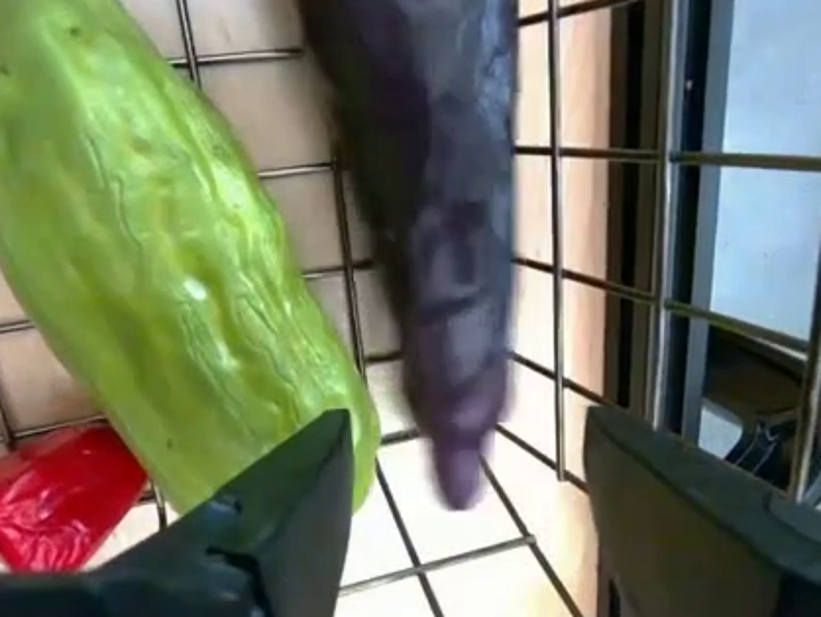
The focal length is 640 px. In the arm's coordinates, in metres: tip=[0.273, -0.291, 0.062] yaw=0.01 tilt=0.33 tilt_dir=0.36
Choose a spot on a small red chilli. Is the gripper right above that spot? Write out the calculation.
Small red chilli: pixel (50, 496)
Where the gripper would land: (393, 376)
Error right in the image ≈ -0.073 m
Error up in the image ≈ -0.020 m
Image right, in the arm's axes = (cos(yaw), sin(yaw)) = (cos(0.01), sin(0.01)) = (1.000, 0.010)
Image up, in the arm's axes = (-sin(yaw), cos(yaw)) = (-0.010, 1.000)
Move = error right * image right + error up * image up = -0.073 * (1.000, 0.010) + (-0.020) * (-0.010, 1.000) = (-0.073, -0.021) m
Target = tip + move = (0.273, -0.291) + (-0.073, -0.021) = (0.200, -0.312) m
Distance to move = sqrt((-0.073)^2 + (-0.021)^2) = 0.076 m
Lined up (within 0.02 m)? 0.076 >= 0.02, so no
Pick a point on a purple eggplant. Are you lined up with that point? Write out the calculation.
Purple eggplant: pixel (431, 201)
Where the gripper would land: (393, 376)
Error right in the image ≈ 0.004 m
Error up in the image ≈ 0.040 m
Image right, in the arm's axes = (cos(yaw), sin(yaw)) = (cos(0.01), sin(0.01)) = (1.000, 0.010)
Image up, in the arm's axes = (-sin(yaw), cos(yaw)) = (-0.010, 1.000)
Move = error right * image right + error up * image up = 0.004 * (1.000, 0.010) + 0.040 * (-0.010, 1.000) = (0.004, 0.040) m
Target = tip + move = (0.273, -0.291) + (0.004, 0.040) = (0.277, -0.251) m
Distance to move = sqrt(0.004^2 + 0.040^2) = 0.040 m
Lined up (within 0.02 m)? 0.040 >= 0.02, so no
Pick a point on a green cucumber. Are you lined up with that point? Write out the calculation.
Green cucumber: pixel (148, 240)
Where the gripper would land: (393, 376)
Error right in the image ≈ -0.048 m
Error up in the image ≈ 0.034 m
Image right, in the arm's axes = (cos(yaw), sin(yaw)) = (cos(0.01), sin(0.01)) = (1.000, 0.010)
Image up, in the arm's axes = (-sin(yaw), cos(yaw)) = (-0.010, 1.000)
Move = error right * image right + error up * image up = -0.048 * (1.000, 0.010) + 0.034 * (-0.010, 1.000) = (-0.048, 0.034) m
Target = tip + move = (0.273, -0.291) + (-0.048, 0.034) = (0.225, -0.257) m
Distance to move = sqrt((-0.048)^2 + 0.034^2) = 0.059 m
Lined up (within 0.02 m)? 0.059 >= 0.02, so no
